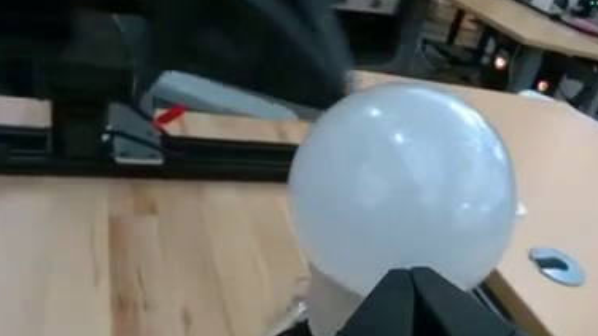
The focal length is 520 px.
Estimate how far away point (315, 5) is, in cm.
17.2
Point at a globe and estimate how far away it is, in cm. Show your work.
Position in the image: (403, 188)
Edges: (290, 195), (514, 181)
Apparent span = √((514 − 290)² + (195 − 181)²) = 224 px
True span ≈ 5.4 cm
Distance = focal length × true span ÷ apparent span = 520 × 5.4 ÷ 224 = 12.5 cm
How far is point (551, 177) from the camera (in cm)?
92.1
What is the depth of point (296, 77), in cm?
17.2
